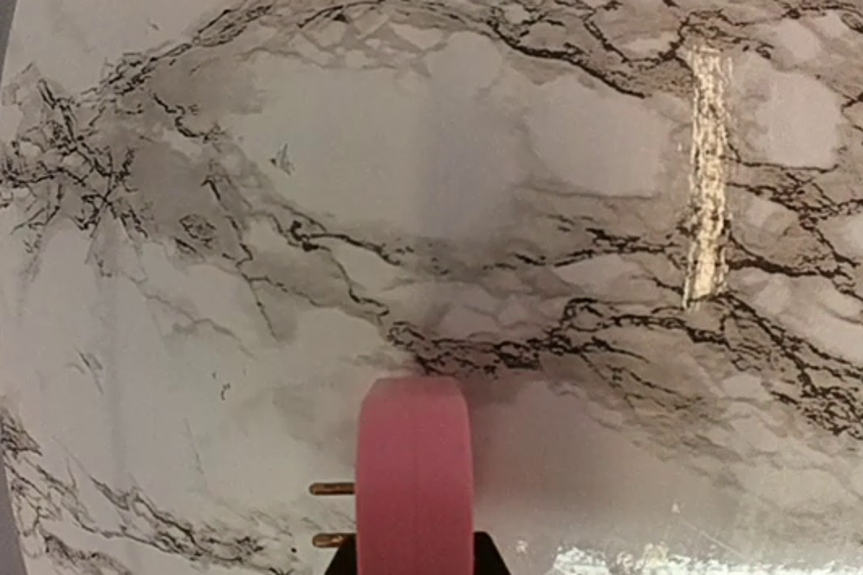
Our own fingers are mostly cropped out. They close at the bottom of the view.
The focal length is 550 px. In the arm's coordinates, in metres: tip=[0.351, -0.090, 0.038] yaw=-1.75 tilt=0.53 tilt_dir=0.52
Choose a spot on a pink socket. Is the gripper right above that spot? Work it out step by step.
Pink socket: at (413, 477)
Going straight down, the gripper lands at: (465, 489)
Offset right in the picture ≈ 0.007 m (as if seen from straight overhead; perspective puts the point's pixel left of the landing spot)
Offset up in the picture ≈ 0.027 m
Picture right, in the arm's axes = (cos(yaw), sin(yaw)) = (cos(-1.75), sin(-1.75)) = (-0.178, -0.984)
Picture up, in the arm's axes = (-sin(yaw), cos(yaw)) = (0.984, -0.178)
Move = offset right · picture right + offset up · picture up = 0.007 · (-0.178, -0.984) + 0.027 · (0.984, -0.178) = (0.025, -0.012) m
New position = tip + move = (0.351, -0.090) + (0.025, -0.012) = (0.376, -0.102) m
Length of the move = √(0.025² + (-0.012)²) = 0.028 m
Lined up (within 0.02 m)? 0.028 ≥ 0.02, so no
